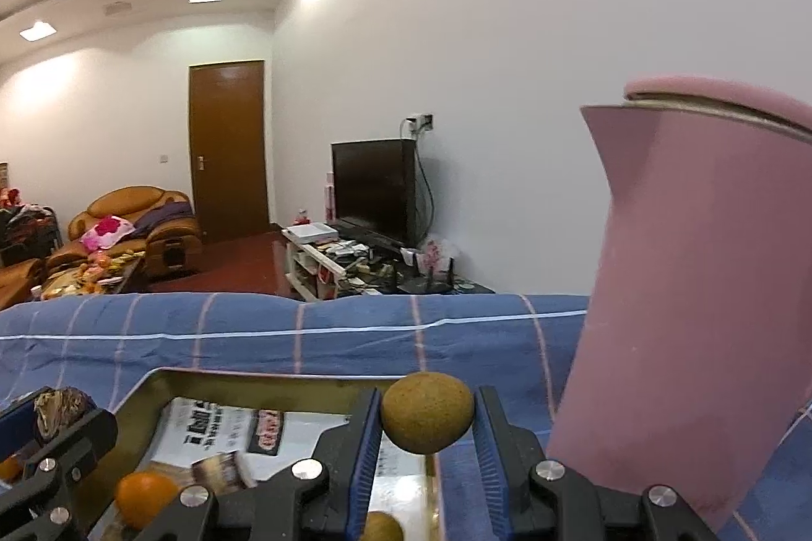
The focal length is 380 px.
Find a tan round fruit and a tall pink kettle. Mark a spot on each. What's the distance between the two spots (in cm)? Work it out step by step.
Tan round fruit: pixel (427, 412), depth ≈ 10.5 cm
Tall pink kettle: pixel (723, 301), depth ≈ 9.7 cm
Gap across the image ≈ 10.3 cm
Depth gap = 10.5 - 9.7 = 0.8 cm
Straight-line distance = √(gap across the image² + depth gap²) = √(10.3² + 0.8²) = 10.3 cm
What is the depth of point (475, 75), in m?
1.226
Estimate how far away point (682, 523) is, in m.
0.051
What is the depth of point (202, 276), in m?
2.900
